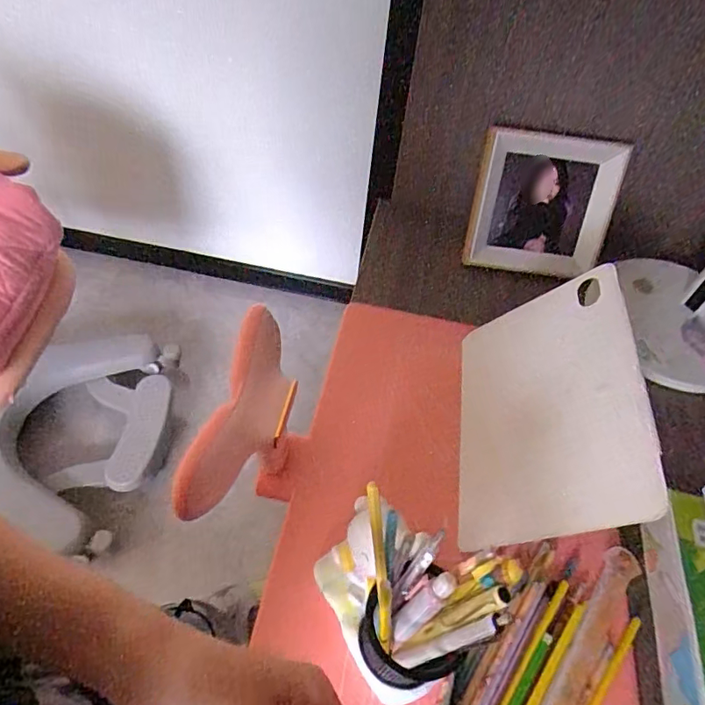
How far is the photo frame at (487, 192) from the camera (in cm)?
72.2
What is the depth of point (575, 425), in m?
0.500
